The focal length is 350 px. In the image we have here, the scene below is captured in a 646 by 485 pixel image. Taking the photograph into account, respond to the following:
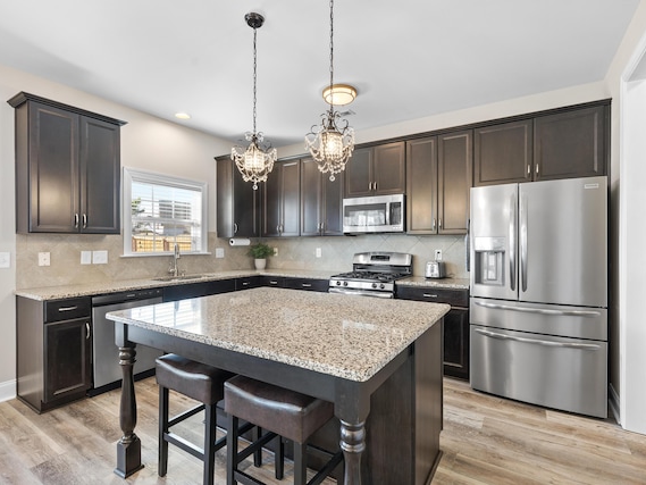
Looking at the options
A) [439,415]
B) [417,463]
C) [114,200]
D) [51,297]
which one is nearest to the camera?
[417,463]

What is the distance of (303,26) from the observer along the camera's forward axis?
2.27 m

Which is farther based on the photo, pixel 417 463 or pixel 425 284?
pixel 425 284

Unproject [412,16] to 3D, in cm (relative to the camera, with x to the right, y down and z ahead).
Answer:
(56, -142, 217)

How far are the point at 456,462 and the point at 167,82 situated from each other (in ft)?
11.8

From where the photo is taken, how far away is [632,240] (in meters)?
2.33

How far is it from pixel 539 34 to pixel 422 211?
175 centimetres

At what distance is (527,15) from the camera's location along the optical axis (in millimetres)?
2167

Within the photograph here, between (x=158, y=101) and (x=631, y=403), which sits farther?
(x=158, y=101)

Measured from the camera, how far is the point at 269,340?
1375 millimetres

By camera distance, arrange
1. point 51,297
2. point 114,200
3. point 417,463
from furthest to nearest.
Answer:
point 114,200 → point 51,297 → point 417,463

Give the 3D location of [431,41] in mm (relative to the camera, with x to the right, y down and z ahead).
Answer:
(768, -1416, 2436)

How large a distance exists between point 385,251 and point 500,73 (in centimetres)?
214

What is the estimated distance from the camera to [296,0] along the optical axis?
204 cm

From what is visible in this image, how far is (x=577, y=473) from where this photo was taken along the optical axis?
193 centimetres

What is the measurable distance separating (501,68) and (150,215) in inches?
147

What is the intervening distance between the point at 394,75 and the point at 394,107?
0.71m

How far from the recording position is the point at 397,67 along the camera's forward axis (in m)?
2.79

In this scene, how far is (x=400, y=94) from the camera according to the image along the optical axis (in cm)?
331

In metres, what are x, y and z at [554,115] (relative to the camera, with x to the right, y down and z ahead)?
(1.99, -1.09, 2.97)

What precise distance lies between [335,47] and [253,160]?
107 cm

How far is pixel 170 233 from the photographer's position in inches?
161

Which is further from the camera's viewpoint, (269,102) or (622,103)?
(269,102)
